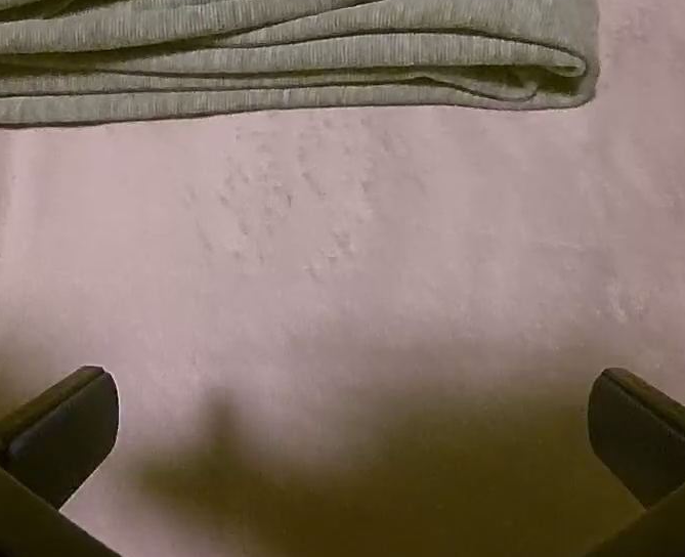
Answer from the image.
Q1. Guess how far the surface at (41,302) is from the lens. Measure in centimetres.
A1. 25.1cm

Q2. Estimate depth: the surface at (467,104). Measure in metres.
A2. 0.281m

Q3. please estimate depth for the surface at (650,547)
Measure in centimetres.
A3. 6.8cm

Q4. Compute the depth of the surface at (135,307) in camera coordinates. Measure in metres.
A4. 0.251m

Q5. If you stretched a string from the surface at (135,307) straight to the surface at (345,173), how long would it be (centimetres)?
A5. 8.7cm

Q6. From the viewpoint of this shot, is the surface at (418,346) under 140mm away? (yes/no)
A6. No

